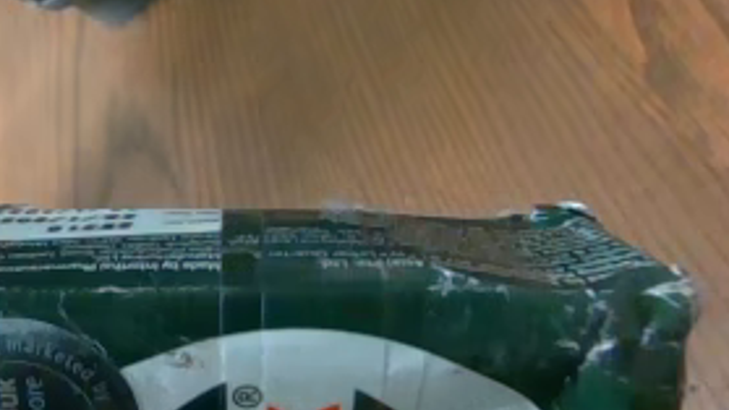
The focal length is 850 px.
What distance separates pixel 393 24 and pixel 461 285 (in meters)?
0.292

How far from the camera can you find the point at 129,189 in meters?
0.423

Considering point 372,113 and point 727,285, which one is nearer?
point 727,285

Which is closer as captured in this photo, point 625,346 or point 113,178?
point 625,346

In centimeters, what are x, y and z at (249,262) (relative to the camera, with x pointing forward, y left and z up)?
(6.6, 0.9, -0.5)

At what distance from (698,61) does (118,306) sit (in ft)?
0.754

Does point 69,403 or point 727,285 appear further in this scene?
point 727,285

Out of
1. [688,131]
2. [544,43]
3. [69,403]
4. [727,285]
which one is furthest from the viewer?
[544,43]

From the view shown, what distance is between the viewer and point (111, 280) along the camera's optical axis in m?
0.062

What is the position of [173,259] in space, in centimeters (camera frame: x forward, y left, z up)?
(6.6, 1.5, -0.4)

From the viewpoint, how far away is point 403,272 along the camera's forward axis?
0.066 metres

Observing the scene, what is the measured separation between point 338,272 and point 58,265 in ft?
0.073

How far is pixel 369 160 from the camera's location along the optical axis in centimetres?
32.3

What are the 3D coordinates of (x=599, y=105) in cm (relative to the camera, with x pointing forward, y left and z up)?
(27.1, -7.0, 2.9)

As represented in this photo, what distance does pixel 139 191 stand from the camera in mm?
414

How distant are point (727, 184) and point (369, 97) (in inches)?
5.60

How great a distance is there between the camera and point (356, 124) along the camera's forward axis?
33.6 centimetres

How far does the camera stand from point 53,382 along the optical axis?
62 millimetres

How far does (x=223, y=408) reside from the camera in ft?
0.212

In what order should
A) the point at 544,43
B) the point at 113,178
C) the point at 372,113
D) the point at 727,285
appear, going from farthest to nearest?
the point at 113,178
the point at 372,113
the point at 544,43
the point at 727,285

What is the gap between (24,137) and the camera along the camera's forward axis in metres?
0.527

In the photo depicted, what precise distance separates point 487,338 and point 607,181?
0.202 metres

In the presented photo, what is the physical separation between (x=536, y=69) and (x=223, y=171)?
150mm
